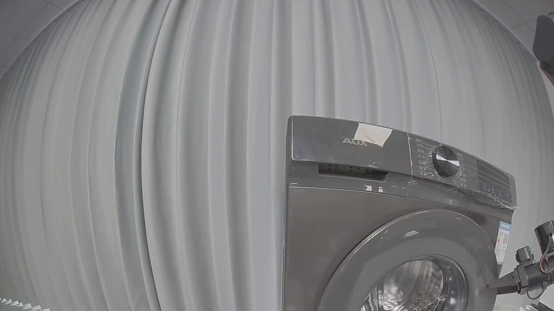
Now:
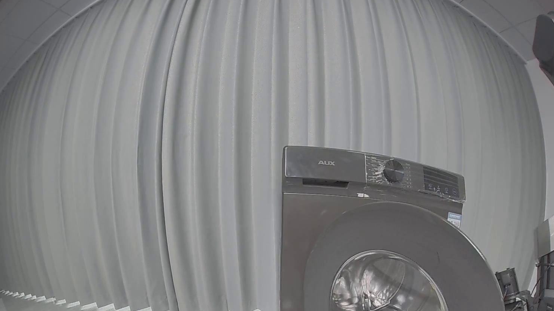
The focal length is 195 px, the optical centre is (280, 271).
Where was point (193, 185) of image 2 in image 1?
[177, 181]
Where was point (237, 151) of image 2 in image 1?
[230, 140]
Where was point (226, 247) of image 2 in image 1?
[217, 255]
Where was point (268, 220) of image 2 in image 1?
[267, 223]
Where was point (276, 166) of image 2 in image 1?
[277, 158]
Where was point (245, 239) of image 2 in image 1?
[240, 246]
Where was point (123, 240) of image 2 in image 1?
[103, 246]
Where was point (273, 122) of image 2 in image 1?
[274, 105]
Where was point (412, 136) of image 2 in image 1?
[435, 128]
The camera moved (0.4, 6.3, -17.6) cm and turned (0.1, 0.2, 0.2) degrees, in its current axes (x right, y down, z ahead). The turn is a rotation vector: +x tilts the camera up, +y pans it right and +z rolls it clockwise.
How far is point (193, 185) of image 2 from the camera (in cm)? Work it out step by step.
In image 1: (177, 181)
Lens distortion: too large to triangulate
Depth ~ 91.3 cm
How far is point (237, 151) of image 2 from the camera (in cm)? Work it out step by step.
In image 1: (230, 140)
Lens distortion: too large to triangulate
Depth ~ 87.6 cm
